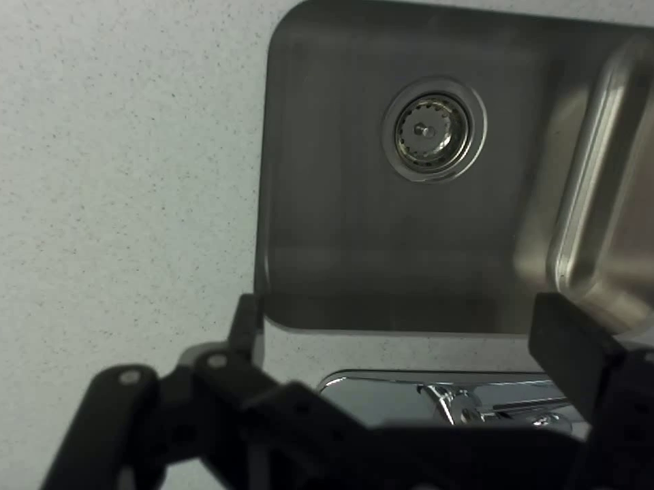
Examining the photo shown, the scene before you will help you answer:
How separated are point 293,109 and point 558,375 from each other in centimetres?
42.4

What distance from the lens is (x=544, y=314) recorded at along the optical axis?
15.5 cm

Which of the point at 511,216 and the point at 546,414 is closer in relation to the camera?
the point at 546,414

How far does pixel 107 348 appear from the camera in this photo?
409 millimetres

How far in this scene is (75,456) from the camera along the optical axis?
84mm

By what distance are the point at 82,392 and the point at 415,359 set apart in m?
0.294

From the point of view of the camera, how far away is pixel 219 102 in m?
0.359

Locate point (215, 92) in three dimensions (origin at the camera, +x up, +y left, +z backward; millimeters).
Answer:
(110, 81, -356)

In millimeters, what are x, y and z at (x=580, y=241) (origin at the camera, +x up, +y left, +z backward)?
(4, -287, -585)

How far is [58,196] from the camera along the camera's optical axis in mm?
364

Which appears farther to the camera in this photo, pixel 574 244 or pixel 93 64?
pixel 574 244

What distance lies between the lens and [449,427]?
0.098 m

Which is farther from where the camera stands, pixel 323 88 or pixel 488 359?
pixel 323 88

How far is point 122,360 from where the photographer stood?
0.416m

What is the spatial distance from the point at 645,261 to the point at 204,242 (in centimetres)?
43.8

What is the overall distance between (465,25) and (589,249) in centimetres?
28.5

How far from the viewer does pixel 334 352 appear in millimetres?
443

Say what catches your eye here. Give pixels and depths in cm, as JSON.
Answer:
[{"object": "spout", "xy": [528, 407], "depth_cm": 46.9}]
